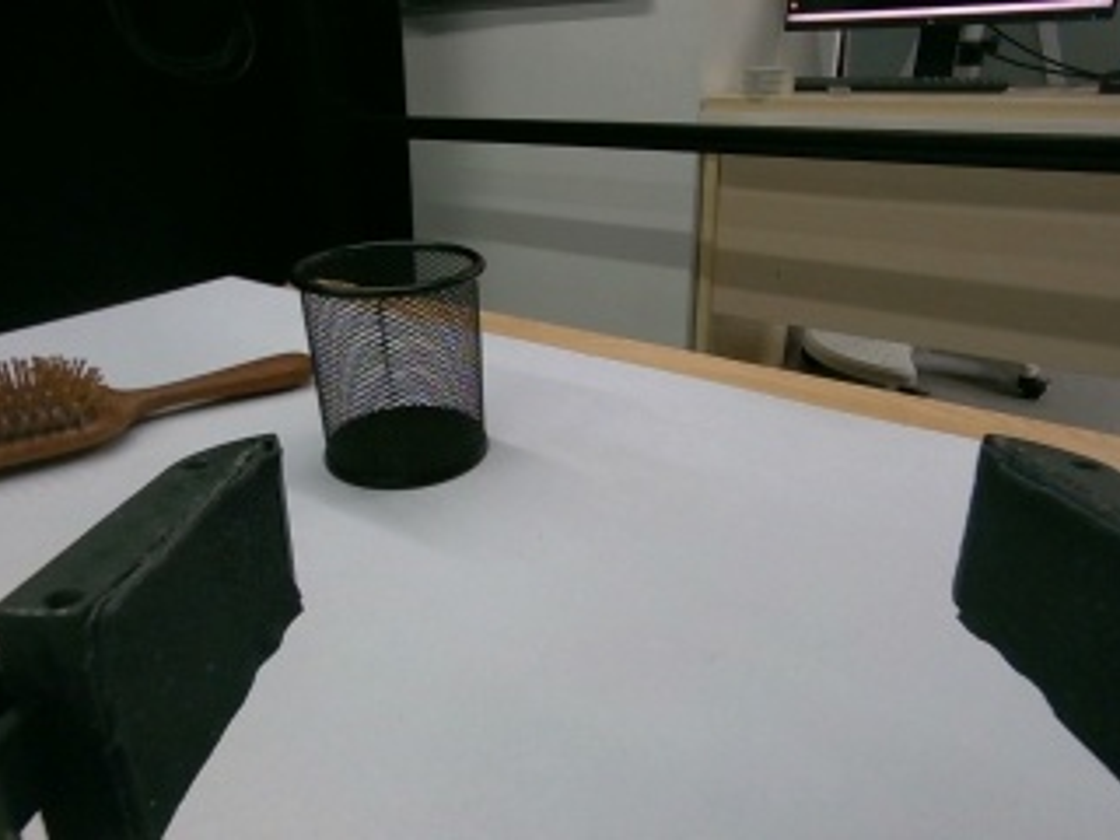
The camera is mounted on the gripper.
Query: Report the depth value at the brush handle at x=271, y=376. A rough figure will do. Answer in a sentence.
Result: Along the camera's viewing axis, the brush handle at x=271, y=376 is 18 in out.
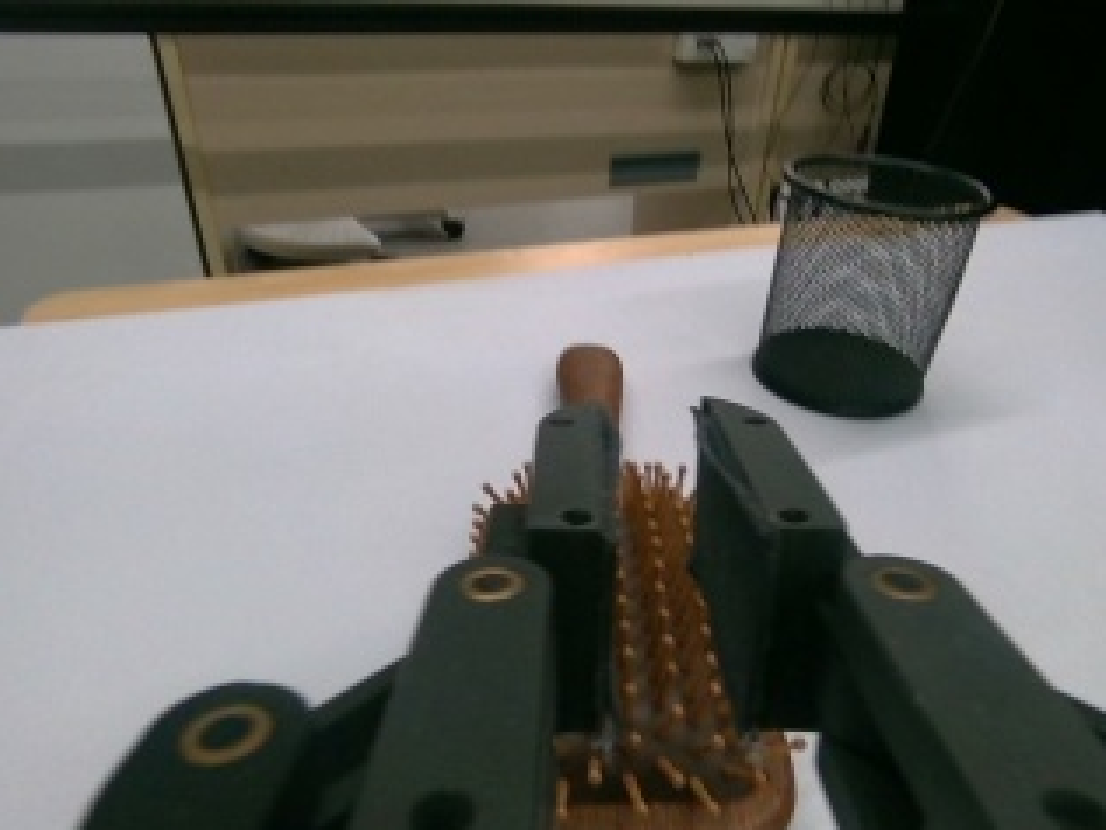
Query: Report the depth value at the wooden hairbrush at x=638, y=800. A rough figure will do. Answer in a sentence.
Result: Along the camera's viewing axis, the wooden hairbrush at x=638, y=800 is 6 in out.
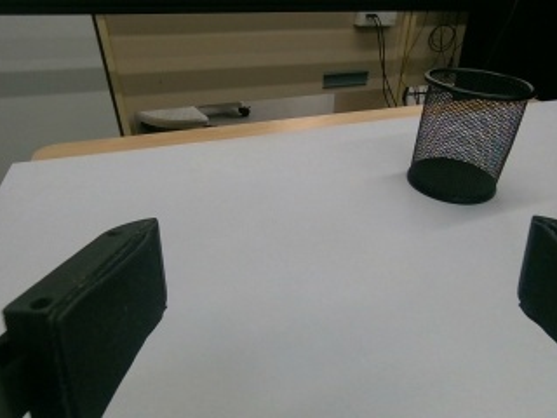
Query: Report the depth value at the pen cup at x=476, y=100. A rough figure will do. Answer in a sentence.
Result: Along the camera's viewing axis, the pen cup at x=476, y=100 is 11 in out.
